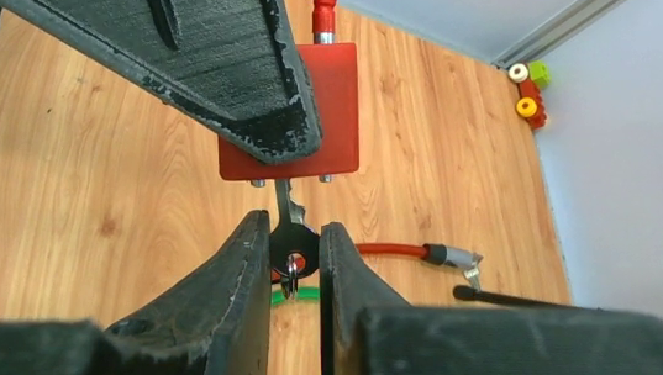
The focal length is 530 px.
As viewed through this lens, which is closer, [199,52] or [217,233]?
[199,52]

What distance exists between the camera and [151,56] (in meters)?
0.102

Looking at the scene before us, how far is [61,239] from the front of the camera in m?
0.407

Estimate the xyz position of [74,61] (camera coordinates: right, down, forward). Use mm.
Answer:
(-231, -114, 465)

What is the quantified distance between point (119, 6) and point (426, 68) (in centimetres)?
67.2

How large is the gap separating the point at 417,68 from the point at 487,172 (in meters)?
0.169

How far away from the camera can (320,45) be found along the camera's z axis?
11.7 centimetres

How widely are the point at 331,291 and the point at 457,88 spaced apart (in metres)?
0.703

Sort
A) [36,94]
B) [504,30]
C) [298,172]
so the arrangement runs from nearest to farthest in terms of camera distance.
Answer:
[298,172] < [36,94] < [504,30]

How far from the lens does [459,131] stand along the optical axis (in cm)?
72.1

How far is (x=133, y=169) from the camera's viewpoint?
459 mm

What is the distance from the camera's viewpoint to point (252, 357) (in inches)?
3.56

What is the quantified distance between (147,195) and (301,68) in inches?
14.99

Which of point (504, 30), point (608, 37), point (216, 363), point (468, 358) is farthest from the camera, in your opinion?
point (504, 30)

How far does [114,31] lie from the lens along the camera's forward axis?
3.91 inches

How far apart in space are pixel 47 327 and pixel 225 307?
0.051 meters

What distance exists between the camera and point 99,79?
472 mm

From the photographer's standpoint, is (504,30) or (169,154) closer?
(169,154)

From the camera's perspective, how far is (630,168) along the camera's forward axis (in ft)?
2.292

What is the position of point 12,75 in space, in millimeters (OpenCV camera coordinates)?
(-267, -94, 432)

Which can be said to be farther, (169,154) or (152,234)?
(169,154)

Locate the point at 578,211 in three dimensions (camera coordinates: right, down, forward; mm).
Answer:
(347, 33, 751)
